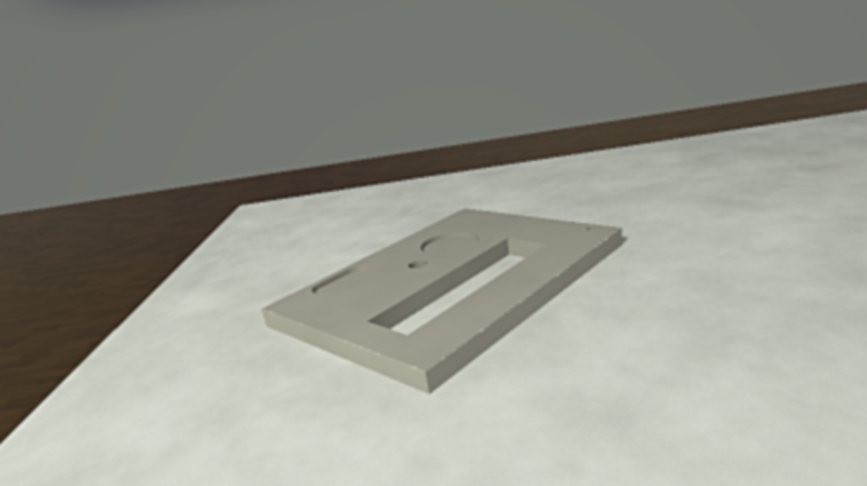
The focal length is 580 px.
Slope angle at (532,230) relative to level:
0 deg
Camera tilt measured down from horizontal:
20 deg
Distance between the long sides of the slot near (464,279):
3.4 cm
